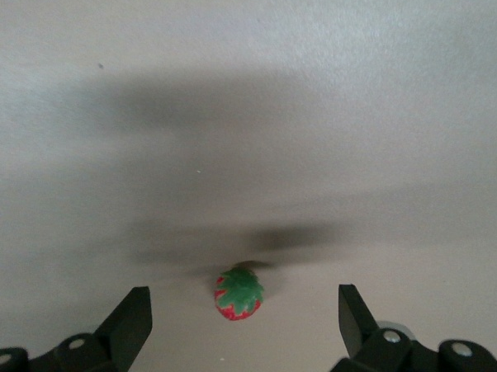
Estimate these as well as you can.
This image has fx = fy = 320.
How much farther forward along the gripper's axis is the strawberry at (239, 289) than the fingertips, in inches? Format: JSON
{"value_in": 1.1}
